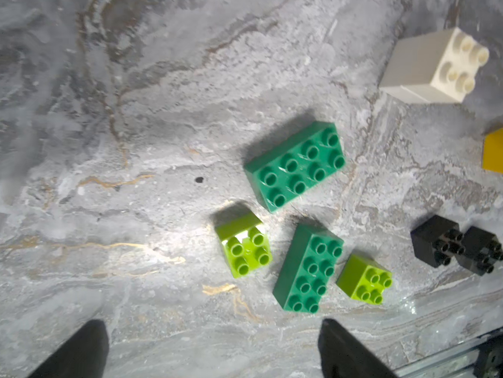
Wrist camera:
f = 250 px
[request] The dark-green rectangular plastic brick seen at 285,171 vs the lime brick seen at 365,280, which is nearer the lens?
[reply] the dark-green rectangular plastic brick
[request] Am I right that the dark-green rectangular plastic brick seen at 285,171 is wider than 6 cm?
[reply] nope
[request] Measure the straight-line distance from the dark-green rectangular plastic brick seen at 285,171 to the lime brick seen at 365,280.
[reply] 12.5 cm
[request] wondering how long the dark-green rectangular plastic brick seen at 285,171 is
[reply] 6.2 cm
